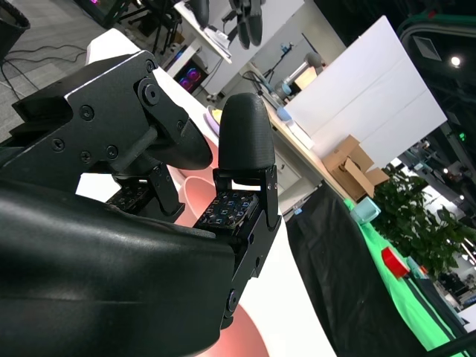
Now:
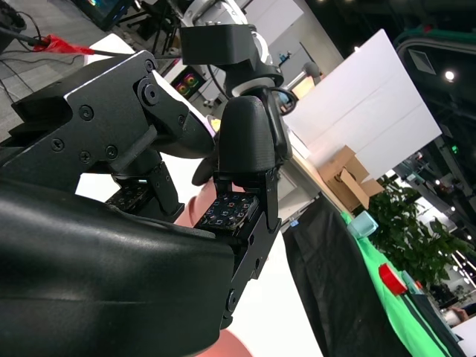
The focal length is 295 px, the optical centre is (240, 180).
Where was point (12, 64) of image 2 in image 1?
[18, 64]
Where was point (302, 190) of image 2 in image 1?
[306, 180]
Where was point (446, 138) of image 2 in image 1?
[453, 125]
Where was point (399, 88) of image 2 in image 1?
[402, 75]
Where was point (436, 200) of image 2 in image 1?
[444, 189]
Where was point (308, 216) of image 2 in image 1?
[311, 204]
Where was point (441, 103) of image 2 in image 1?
[447, 89]
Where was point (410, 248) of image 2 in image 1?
[417, 236]
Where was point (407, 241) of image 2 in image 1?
[414, 230]
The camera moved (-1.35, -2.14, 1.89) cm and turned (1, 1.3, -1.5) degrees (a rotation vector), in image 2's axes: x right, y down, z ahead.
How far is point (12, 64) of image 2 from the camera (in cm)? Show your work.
In image 1: (18, 64)
Lens distortion: small
Without the rotation = (18, 64) rotated by (-1, -1.3, 1.5) degrees = (12, 62)
Parallax in y = 62 - 64 = -2 px, too small to triangulate
Depth by eye ~ 134.9 cm
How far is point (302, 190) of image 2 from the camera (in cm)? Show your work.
In image 1: (306, 180)
Lens distortion: small
Without the rotation = (306, 180) rotated by (-1, -1.3, 1.5) degrees = (299, 187)
Parallax in x = 299 - 302 = -3 px, too small to triangulate
Depth by eye ~ 211.8 cm
